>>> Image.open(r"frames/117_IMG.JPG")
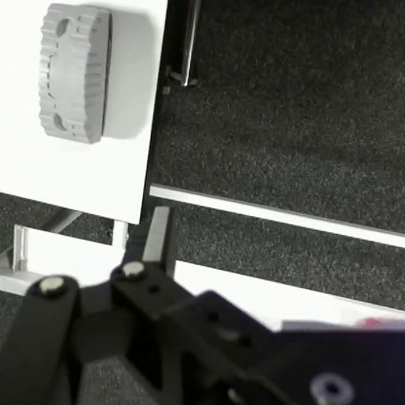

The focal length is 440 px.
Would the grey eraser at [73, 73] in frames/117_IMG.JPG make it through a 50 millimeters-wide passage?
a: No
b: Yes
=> a
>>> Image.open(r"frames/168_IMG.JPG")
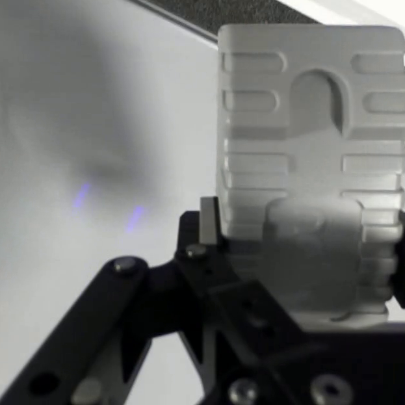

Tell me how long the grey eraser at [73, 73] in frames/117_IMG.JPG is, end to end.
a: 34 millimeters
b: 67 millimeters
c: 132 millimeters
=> c
